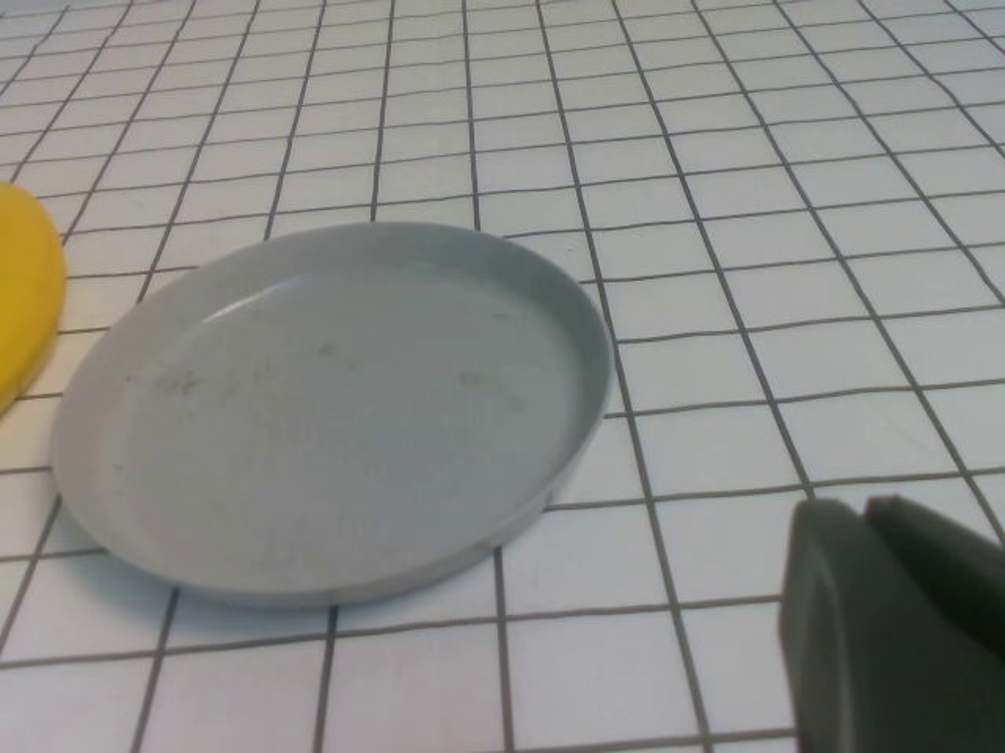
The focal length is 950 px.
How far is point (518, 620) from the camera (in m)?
0.265
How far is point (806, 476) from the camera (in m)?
0.295
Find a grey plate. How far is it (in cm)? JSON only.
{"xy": [332, 408], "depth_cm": 33.6}
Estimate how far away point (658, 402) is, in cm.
32.6
